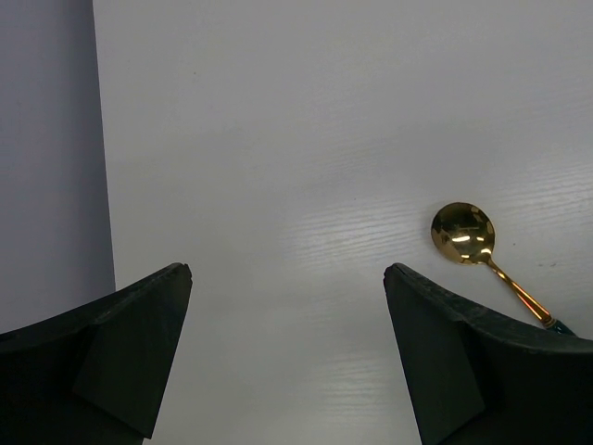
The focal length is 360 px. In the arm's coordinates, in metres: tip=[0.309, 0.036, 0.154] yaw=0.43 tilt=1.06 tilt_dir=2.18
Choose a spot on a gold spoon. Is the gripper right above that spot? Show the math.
Gold spoon: at (461, 231)
Spot straight below the gripper: (346, 273)
Gap right in the image ≈ 0.081 m
Gap up in the image ≈ 0.026 m
Image right, in the arm's axes = (cos(yaw), sin(yaw)) = (cos(0.43), sin(0.43)) = (0.909, 0.417)
Image up, in the arm's axes = (-sin(yaw), cos(yaw)) = (-0.417, 0.909)
Move = gap right × image right + gap up × image up = 0.081 × (0.909, 0.417) + 0.026 × (-0.417, 0.909) = (0.063, 0.057) m
Goal = tip + move = (0.309, 0.036) + (0.063, 0.057) = (0.372, 0.093) m
Distance to move = √(0.063² + 0.057²) = 0.085 m
Lined up (within 0.02 m)? 0.085 ≥ 0.02, so no
